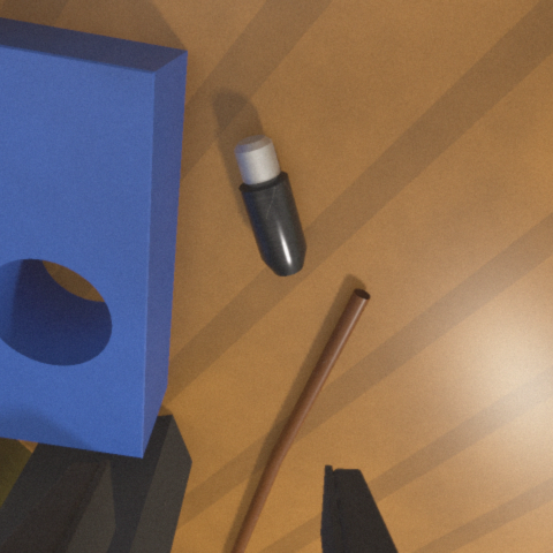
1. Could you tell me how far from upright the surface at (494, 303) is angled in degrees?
90°
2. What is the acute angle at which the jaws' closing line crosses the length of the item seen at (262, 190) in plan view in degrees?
73°
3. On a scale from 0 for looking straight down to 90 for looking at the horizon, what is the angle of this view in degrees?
31°
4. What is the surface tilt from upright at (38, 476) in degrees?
0°
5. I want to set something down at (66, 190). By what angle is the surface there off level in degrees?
0°
